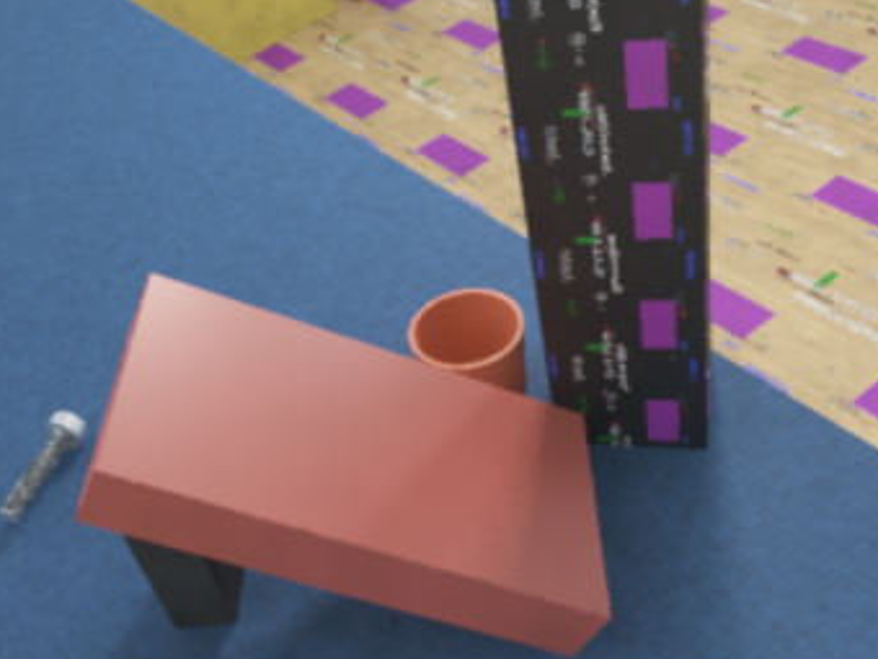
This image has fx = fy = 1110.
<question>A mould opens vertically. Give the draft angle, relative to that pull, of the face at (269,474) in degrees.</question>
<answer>56°</answer>
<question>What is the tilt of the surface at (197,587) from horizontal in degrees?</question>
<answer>90°</answer>
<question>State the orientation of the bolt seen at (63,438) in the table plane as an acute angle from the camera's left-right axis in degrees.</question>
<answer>73°</answer>
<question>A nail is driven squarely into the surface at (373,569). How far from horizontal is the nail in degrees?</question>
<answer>0°</answer>
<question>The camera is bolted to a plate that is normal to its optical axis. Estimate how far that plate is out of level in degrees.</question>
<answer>48°</answer>
